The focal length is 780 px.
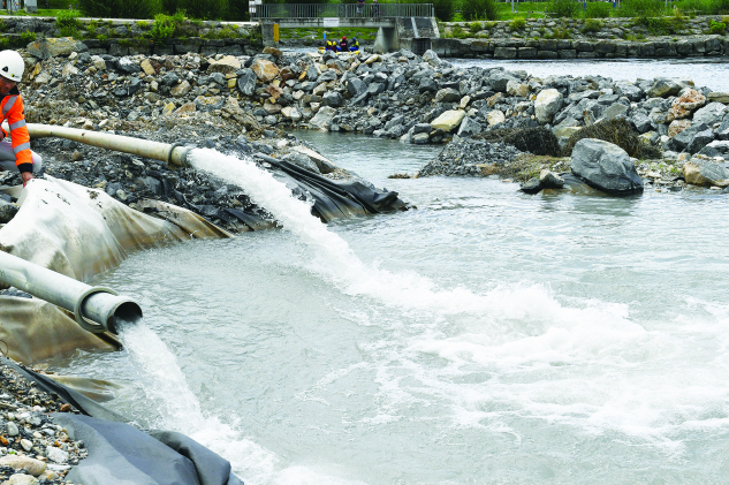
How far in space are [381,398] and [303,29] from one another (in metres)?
36.7

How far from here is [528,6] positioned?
203 feet

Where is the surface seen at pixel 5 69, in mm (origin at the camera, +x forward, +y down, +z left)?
(7520, -1685, 3506)

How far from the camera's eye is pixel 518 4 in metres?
64.3

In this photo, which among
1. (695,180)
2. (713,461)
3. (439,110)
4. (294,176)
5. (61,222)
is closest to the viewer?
(713,461)

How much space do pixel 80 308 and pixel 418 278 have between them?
388 centimetres

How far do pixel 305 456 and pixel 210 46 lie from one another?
3130 cm

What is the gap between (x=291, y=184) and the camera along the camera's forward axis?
34.6 feet

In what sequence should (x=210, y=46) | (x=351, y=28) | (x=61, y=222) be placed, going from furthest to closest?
(x=351, y=28) → (x=210, y=46) → (x=61, y=222)

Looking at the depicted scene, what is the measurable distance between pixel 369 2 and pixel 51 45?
87.3ft

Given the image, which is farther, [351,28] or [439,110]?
[351,28]

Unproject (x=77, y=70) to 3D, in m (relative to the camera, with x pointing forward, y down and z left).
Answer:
(22.70, -5.04, 8.43)

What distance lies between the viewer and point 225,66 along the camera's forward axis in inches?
963

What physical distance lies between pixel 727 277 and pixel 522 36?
43.2m

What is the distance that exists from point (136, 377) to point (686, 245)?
22.1ft

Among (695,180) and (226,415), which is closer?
(226,415)

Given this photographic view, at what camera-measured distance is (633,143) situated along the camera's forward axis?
50.0 ft

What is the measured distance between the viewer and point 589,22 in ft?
168

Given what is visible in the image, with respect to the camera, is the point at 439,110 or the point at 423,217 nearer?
the point at 423,217

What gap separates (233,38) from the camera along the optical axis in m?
34.6

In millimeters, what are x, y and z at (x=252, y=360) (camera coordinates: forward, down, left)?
(6071, 921, 877)

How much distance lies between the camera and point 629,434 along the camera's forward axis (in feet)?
15.8

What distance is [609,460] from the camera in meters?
4.54
